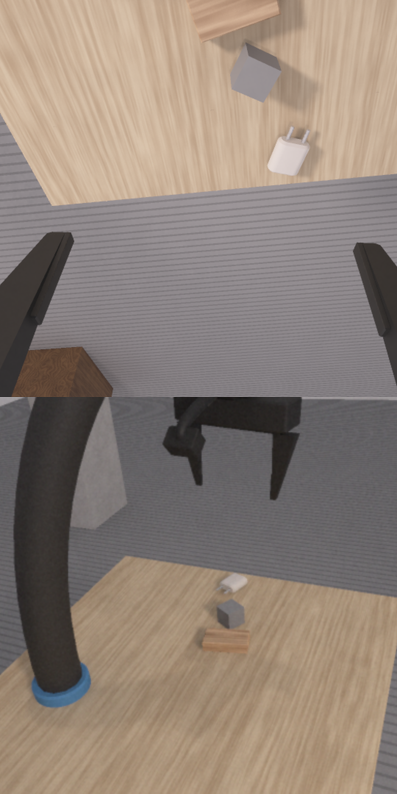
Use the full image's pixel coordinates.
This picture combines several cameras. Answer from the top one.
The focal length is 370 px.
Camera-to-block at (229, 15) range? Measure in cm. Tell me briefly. 32.0cm or so.
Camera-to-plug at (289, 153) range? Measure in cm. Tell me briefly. The depth is 41.8cm.
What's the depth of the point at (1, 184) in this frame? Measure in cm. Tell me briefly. Roughly 140.7cm from the viewpoint.
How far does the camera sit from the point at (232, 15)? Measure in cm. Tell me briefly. Around 32.0cm.
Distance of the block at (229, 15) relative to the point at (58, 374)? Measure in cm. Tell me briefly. 229.5cm
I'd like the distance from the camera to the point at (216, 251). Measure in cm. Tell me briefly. 164.1cm or so.
